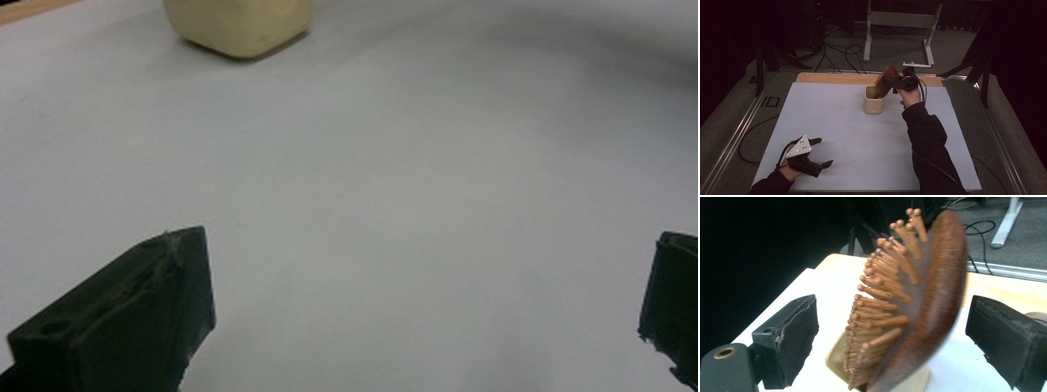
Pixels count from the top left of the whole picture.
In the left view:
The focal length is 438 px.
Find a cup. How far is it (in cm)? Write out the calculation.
Position in the image: (236, 18)
Edges: (171, 23), (310, 23)
Apparent span = 310 - 171 = 139 px
Real span ~ 9.5 cm
Depth = focal length * real span / apparent span = 438 * 9.5 / 139 = 29.9 cm
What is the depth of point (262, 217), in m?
0.202
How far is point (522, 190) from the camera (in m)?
0.223
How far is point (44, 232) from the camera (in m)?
0.190
